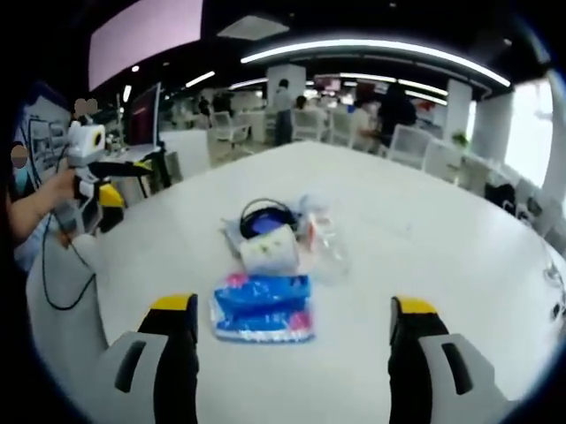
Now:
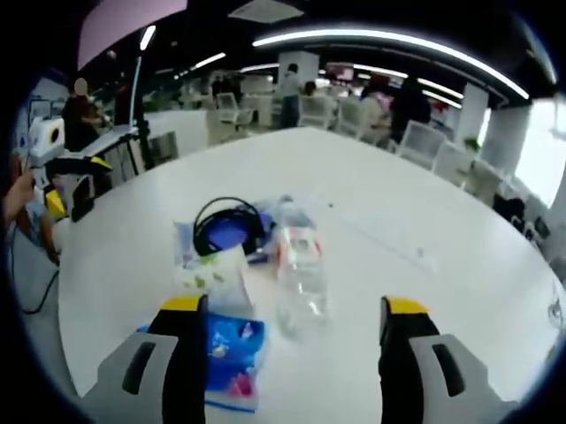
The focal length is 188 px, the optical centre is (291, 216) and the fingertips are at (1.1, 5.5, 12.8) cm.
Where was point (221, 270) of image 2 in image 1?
[279, 239]
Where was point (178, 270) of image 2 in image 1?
[243, 245]
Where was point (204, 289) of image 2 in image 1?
[268, 252]
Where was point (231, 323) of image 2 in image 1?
[283, 280]
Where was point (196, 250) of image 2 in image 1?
[245, 238]
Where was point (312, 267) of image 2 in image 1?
[335, 236]
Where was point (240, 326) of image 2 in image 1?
[290, 281]
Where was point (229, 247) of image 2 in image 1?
[279, 227]
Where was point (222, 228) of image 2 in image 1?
[261, 222]
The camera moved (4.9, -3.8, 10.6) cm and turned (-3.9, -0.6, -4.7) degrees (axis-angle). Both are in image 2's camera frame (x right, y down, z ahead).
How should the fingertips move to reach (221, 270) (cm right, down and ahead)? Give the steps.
In image 1: (279, 239)
Lens distortion: too large to triangulate
Estimated depth ~ 16.2 cm
Right of the camera ~ -6.6 cm
Down from the camera ~ 5.1 cm
From the fingertips = (right, down, depth) - fingertips = (-6.6, 5.1, 16.2) - (1.1, 5.5, 12.8) = (-7.7, -0.4, 3.4) cm
If I closed now, would that point be between the fingertips? no
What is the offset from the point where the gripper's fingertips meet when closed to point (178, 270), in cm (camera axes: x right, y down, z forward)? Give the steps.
In image 1: (243, 245)
Lens distortion: too large to triangulate
Estimated depth ~ 16.3 cm
Right of the camera ~ -11.8 cm
Down from the camera ~ 5.7 cm
From the fingertips = (right, down, depth) - fingertips = (-11.8, 5.7, 16.3) - (1.1, 5.5, 12.8) = (-12.9, 0.2, 3.5) cm
If I closed now, would that point be between the fingertips? no
